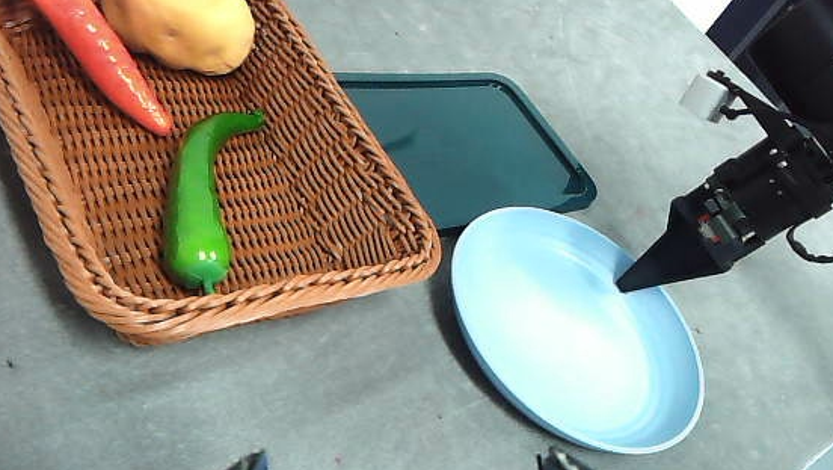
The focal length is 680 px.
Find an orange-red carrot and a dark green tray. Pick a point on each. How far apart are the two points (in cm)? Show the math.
Orange-red carrot: at (95, 38), depth ~ 37.7 cm
Dark green tray: at (464, 138), depth ~ 56.7 cm
Offset in the image plane ~ 21.7 cm
Depth offset = 56.7 - 37.7 = 19.0 cm
Straight-line distance = sqrt(offset in the image plane**2 + depth offset**2) = sqrt(21.7**2 + 19.0**2) = 28.8 cm
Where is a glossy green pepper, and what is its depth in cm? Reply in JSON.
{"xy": [195, 197], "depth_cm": 35.4}
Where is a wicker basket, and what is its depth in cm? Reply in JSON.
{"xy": [292, 293], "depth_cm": 31.6}
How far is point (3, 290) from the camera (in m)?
0.326
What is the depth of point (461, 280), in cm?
44.5
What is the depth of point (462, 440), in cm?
39.3
